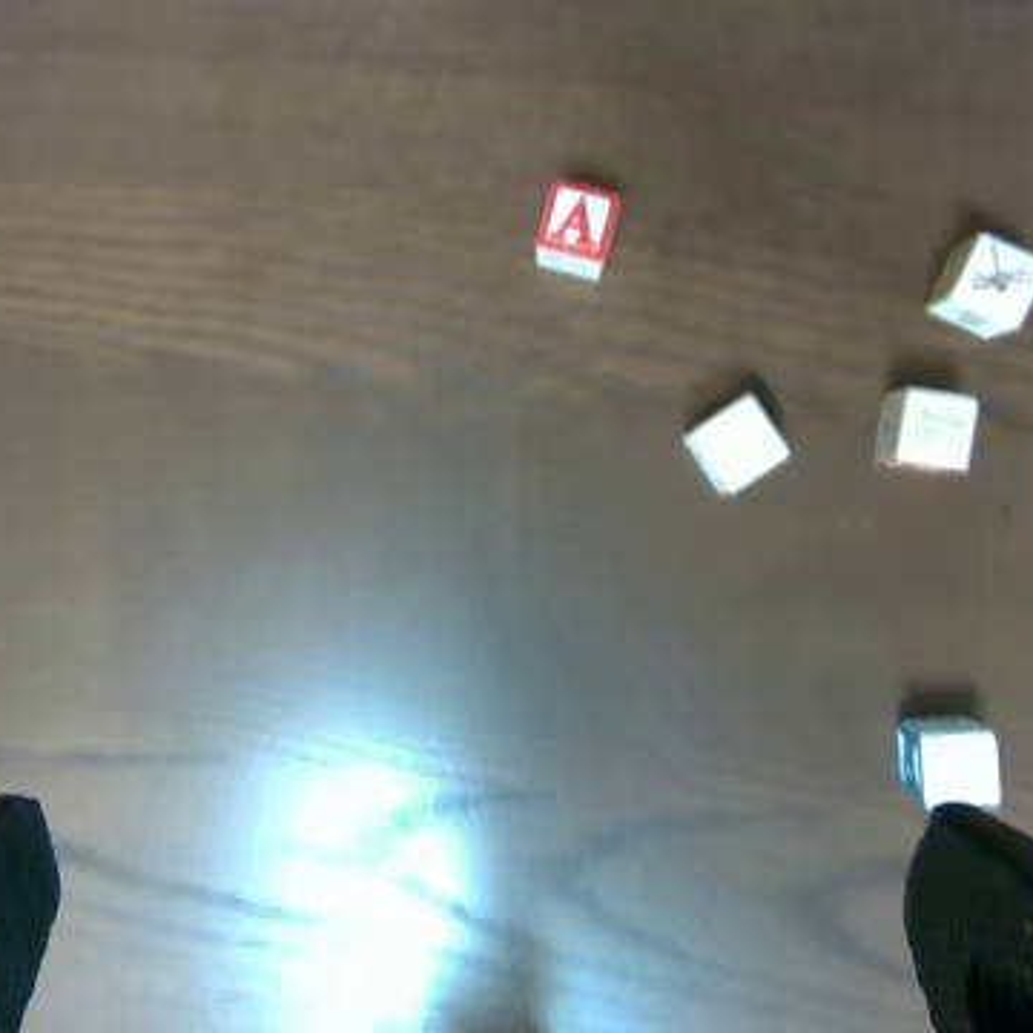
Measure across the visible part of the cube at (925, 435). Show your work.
Real size ≈ 3.4 cm
Edge pixels: (922, 470), (931, 387)
Size in the image = √((931 − 922)² + (470 − 387)²) = 83 px
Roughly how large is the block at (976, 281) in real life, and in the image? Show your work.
Real size ≈ 3.7 cm
Edge pixels: (945, 265), (1029, 308)
Size in the image = √((1029 − 945)² + (308 − 265)²) = 94 px
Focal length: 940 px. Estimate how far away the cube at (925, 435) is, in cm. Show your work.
Distance from the camera = focal length × real size / size in the image = 940 × 3.4 / 83 = 38.5 cm
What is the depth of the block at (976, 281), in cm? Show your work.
Distance from the camera = focal length × real size / size in the image = 940 × 3.7 / 94 = 37.0 cm
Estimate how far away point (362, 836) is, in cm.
43.2
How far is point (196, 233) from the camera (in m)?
0.435
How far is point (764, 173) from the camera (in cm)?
41.6
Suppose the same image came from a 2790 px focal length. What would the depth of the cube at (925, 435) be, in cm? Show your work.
Distance from the camera = focal length × real size / size in the image = 2790 × 3.4 / 83 = 114.3 cm
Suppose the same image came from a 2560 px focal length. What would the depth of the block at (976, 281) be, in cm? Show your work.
Distance from the camera = focal length × real size / size in the image = 2560 × 3.7 / 94 = 100.8 cm
